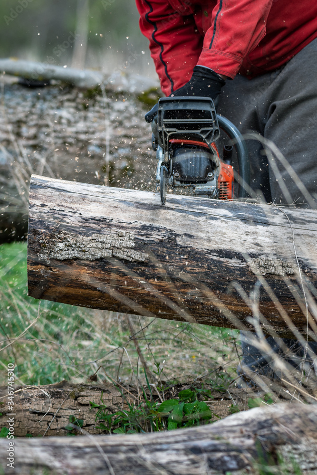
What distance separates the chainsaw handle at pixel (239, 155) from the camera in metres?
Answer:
1.40 metres
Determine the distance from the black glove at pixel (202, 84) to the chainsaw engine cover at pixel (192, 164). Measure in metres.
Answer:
0.21 metres
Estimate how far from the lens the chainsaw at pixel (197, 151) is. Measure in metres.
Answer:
1.26 metres
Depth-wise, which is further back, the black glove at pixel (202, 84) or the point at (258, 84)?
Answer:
the point at (258, 84)
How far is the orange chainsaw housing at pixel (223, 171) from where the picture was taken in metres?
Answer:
1.38 metres
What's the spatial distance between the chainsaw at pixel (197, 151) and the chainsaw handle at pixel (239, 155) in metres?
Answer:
0.20 metres
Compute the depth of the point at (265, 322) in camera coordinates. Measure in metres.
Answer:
1.05 metres
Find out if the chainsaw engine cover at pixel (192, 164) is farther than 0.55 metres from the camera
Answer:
yes
